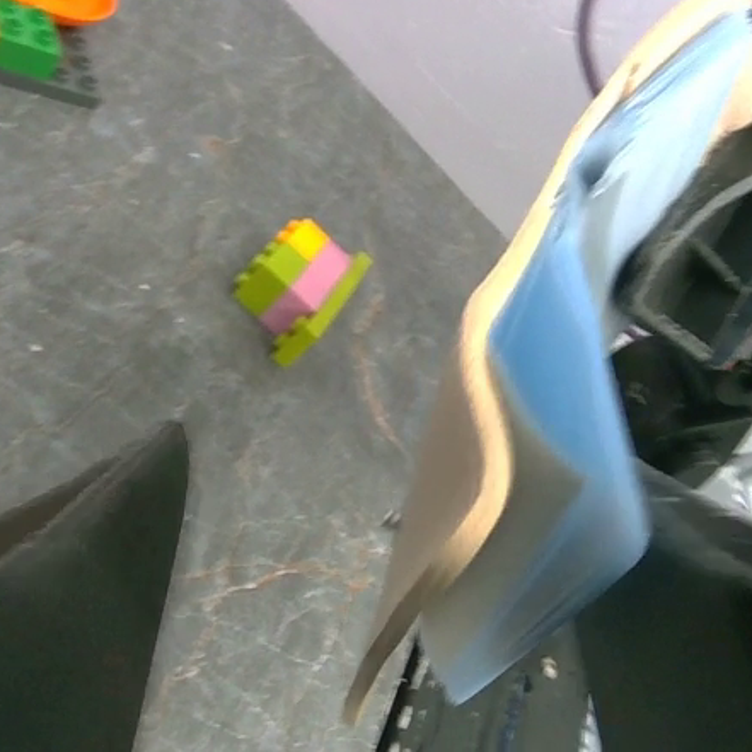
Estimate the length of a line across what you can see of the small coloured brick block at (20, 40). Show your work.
Physical size: about 3.5 cm
Opposite edges: (10, 71), (31, 8)
Apparent size = sqrt((31 - 10)^2 + (71 - 8)^2) = 66 px
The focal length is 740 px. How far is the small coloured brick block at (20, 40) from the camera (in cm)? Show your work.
Depth = focal length * physical size / apparent size = 740 * 3.5 / 66 = 39.2 cm
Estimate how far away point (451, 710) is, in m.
0.35
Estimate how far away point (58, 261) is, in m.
0.34
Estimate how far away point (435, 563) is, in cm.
9.0
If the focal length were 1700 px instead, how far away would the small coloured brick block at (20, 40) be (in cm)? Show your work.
Depth = focal length * physical size / apparent size = 1700 * 3.5 / 66 = 90.2 cm
